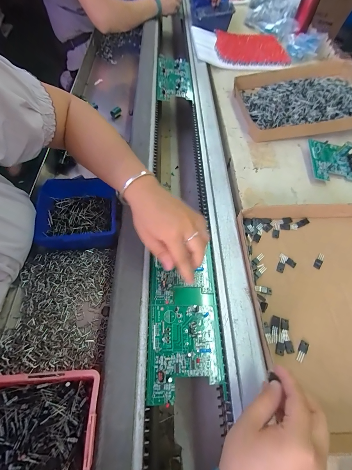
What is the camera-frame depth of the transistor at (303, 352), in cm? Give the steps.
Edges: (305, 341), (298, 362)
Actual size across the view ≈ 3.0 cm
Size in pixels = √((305 − 298)² + (362 − 341)²) = 22 px
Focal length ≈ 220 px
Depth = focal length × actual size ÷ size in pixels = 220 × 3.0 ÷ 22 = 30.0 cm
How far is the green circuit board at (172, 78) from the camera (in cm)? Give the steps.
Edges: (161, 54), (161, 101)
Actual size across the view ≈ 13.0 cm
Size in pixels = 101 − 54 = 47 px
Depth = focal length × actual size ÷ size in pixels = 220 × 13.0 ÷ 47 = 60.9 cm
